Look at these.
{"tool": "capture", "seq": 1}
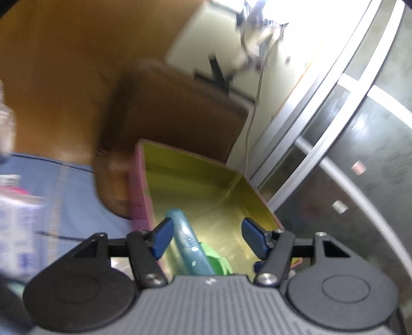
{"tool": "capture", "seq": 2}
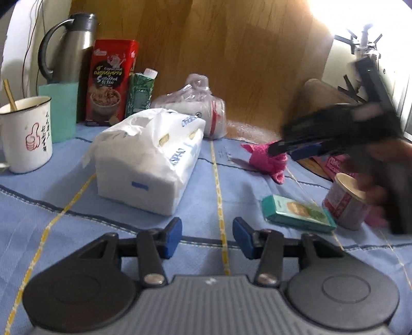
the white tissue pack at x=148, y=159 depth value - 150 millimetres
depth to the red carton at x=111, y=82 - 301 millimetres
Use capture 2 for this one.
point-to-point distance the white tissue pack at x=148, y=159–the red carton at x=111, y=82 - 266 millimetres
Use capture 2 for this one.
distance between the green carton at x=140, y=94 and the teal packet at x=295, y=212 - 338 millimetres
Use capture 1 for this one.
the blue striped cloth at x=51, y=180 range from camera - 239 millimetres
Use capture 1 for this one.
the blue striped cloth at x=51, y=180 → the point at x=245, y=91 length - 490 millimetres
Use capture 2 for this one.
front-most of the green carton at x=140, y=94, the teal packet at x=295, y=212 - the teal packet
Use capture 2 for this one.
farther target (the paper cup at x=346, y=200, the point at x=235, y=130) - the point at x=235, y=130
